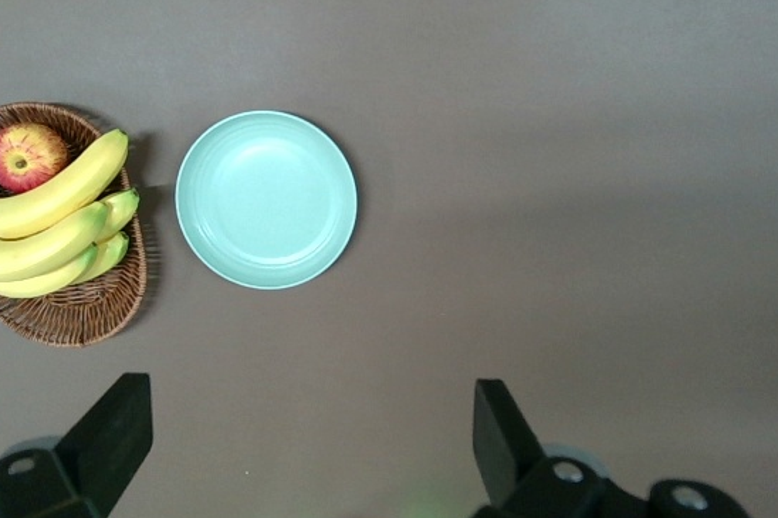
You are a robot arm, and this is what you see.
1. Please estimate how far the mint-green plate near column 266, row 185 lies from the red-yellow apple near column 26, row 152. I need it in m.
0.243
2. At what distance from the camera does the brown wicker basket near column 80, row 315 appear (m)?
0.645
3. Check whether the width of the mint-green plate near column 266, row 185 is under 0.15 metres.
no
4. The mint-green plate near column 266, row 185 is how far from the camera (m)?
0.616
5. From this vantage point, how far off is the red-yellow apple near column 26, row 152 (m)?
0.548
